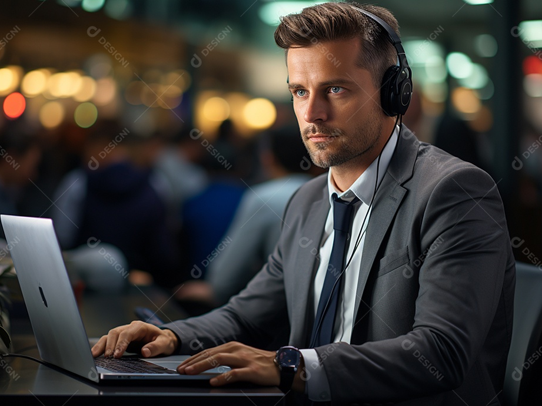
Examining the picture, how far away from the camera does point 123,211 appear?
354cm

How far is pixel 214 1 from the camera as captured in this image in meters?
7.24

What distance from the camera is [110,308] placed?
2.13 m

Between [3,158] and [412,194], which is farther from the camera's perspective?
[3,158]

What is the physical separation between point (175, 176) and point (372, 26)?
5.12 m

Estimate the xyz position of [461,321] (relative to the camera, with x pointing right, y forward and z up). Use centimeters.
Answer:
(33, 111, -21)

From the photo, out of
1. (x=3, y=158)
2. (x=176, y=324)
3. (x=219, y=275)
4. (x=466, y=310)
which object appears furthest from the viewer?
(x=3, y=158)

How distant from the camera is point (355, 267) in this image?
136cm

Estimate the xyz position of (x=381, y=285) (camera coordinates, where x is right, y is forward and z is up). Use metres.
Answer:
(0.22, 1.27, -0.17)

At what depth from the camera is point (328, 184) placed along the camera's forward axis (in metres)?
1.57

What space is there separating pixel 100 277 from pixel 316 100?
1.52m

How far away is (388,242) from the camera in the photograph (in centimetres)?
130

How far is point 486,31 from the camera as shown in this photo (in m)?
6.08

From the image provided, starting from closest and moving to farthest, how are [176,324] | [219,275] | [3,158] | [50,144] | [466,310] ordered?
[466,310] → [176,324] → [219,275] → [3,158] → [50,144]

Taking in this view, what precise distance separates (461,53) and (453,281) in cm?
589

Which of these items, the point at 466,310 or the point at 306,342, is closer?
the point at 466,310

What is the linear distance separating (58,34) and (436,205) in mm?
6869

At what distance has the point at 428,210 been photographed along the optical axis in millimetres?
1234

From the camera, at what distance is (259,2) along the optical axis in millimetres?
6956

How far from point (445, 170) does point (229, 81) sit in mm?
7042

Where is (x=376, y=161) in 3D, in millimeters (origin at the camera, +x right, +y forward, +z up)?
(242, 1438, 95)

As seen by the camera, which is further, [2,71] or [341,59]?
[2,71]

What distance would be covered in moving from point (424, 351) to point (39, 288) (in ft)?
2.18
